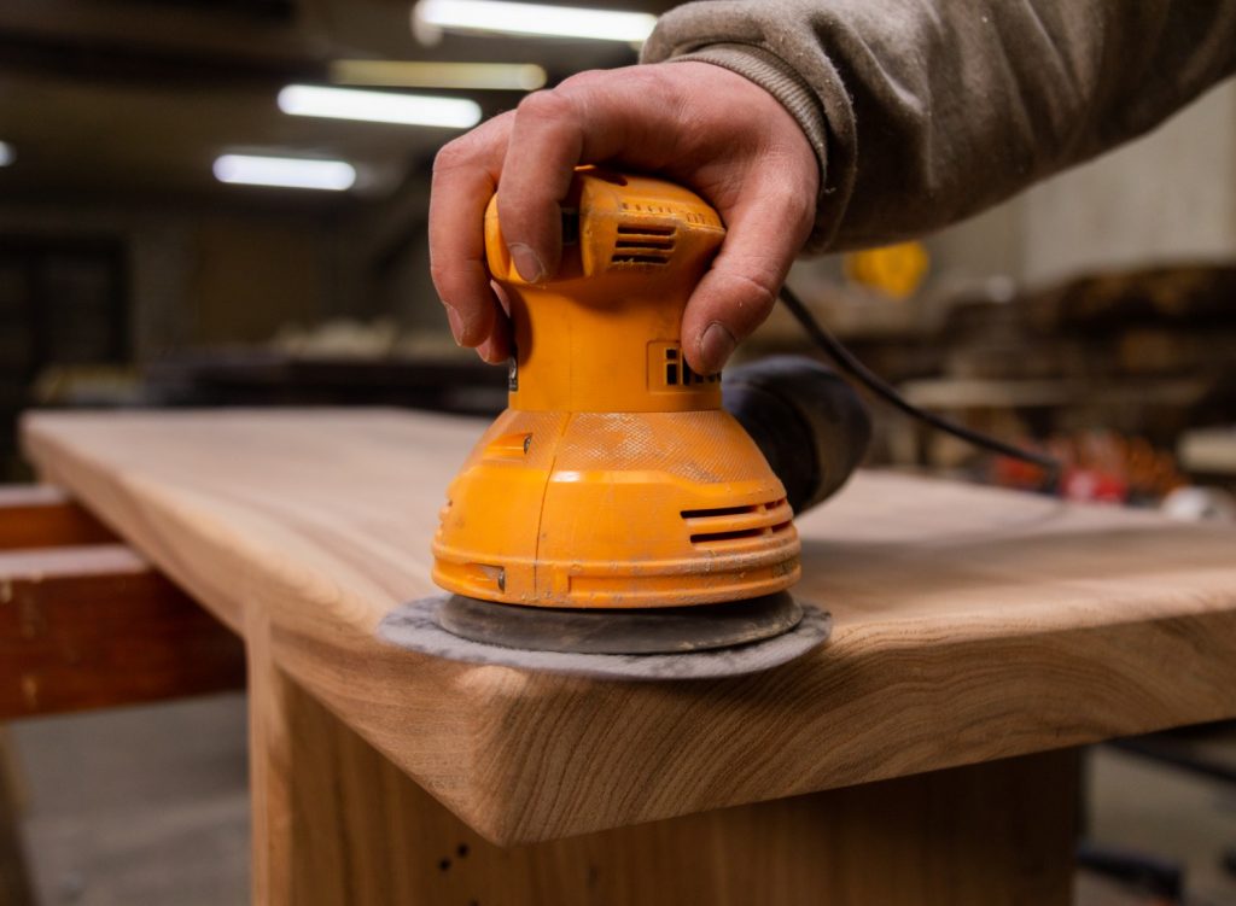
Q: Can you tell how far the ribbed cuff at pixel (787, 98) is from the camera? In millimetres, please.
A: roughly 615 millimeters
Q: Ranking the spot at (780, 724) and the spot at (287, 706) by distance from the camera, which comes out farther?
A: the spot at (287, 706)
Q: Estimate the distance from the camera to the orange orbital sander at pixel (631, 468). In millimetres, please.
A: roughly 572 millimeters
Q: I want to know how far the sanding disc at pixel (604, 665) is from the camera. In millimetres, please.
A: roughly 548 millimeters
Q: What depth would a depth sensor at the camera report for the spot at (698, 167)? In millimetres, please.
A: roughly 601 millimeters
